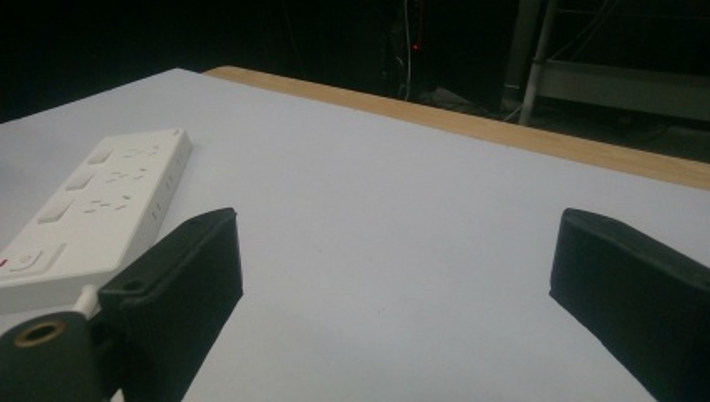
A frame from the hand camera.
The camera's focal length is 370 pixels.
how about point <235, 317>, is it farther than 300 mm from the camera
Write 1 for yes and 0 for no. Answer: 0
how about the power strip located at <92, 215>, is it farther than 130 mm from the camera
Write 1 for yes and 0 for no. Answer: 1
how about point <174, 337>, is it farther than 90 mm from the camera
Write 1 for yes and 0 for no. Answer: 0
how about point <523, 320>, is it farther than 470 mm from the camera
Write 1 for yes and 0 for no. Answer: 0
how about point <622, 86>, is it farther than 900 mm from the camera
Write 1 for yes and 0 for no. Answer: 1
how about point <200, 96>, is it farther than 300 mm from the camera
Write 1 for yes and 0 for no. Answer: 1
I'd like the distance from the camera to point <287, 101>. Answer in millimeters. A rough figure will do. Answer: 521
